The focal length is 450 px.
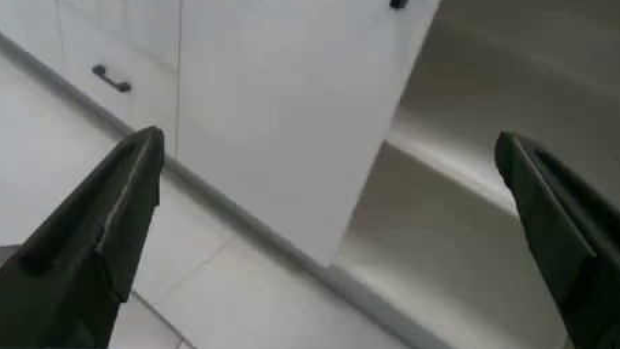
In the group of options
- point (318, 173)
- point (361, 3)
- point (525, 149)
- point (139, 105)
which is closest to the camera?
point (525, 149)

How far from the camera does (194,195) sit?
0.98 meters

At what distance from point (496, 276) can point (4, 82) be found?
1.25m

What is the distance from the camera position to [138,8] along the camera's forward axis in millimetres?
760

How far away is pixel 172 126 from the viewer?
868 mm

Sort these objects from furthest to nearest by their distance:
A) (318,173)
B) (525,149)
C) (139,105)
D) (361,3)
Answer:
(139,105)
(318,173)
(361,3)
(525,149)

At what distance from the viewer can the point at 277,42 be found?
615 millimetres

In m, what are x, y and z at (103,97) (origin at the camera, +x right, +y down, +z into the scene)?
(-0.469, -0.175, 0.988)

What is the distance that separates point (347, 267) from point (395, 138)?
0.904ft

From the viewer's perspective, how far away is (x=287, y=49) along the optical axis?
61.1cm

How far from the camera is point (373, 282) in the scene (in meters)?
0.77

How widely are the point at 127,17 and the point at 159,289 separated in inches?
19.78

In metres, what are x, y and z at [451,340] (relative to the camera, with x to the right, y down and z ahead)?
(0.225, 0.264, 0.725)

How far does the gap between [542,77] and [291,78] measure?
50.3 centimetres

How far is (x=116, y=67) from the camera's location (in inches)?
35.06

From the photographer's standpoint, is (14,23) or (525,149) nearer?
(525,149)

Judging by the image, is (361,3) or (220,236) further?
(220,236)

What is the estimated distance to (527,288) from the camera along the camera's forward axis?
2.679ft

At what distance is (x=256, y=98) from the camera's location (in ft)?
2.28

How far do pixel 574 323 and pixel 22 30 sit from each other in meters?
1.31

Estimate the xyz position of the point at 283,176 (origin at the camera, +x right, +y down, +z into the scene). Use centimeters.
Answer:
(-4.5, 0.3, 74.4)

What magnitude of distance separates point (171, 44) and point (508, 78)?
0.60 metres
